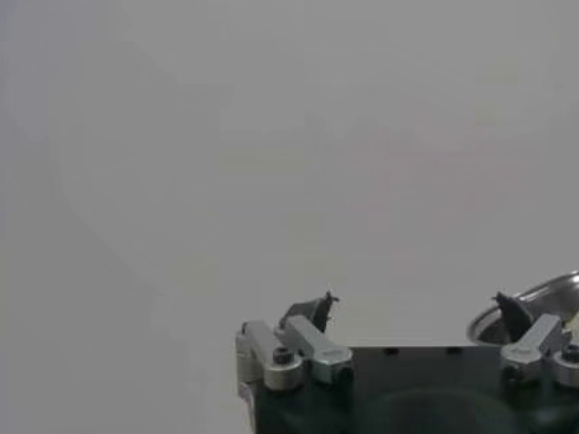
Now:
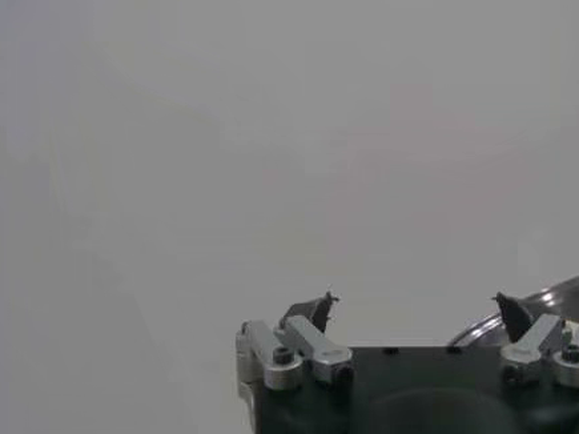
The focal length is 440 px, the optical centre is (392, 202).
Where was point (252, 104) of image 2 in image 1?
[289, 79]
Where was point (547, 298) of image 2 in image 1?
[577, 280]
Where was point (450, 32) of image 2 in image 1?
[489, 10]
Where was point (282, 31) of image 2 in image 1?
[320, 6]
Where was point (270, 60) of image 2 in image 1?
[308, 36]
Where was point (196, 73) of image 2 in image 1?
[236, 47]
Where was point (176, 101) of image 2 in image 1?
[216, 75]
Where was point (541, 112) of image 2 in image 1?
[578, 94]
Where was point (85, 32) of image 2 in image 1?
[132, 5]
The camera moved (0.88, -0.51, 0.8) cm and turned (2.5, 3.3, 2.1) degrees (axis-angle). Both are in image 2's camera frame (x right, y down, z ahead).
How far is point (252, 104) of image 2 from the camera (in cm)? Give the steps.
In image 1: (289, 79)
Lens distortion: small
With the camera's turn undone = (289, 79) rotated by (-2.5, -3.3, -2.1) degrees = (259, 102)
Disparity in x = 259 - 252 = 7 px, too small to triangulate
Depth by eye ≈ 66.8 cm
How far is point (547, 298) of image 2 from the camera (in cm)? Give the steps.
In image 1: (577, 280)
Lens distortion: small
With the camera's turn undone = (577, 280) rotated by (-2.5, -3.3, -2.1) degrees = (552, 292)
Disparity in y = 292 - 298 = -6 px, too small to triangulate
Depth by eye ≈ 43.3 cm
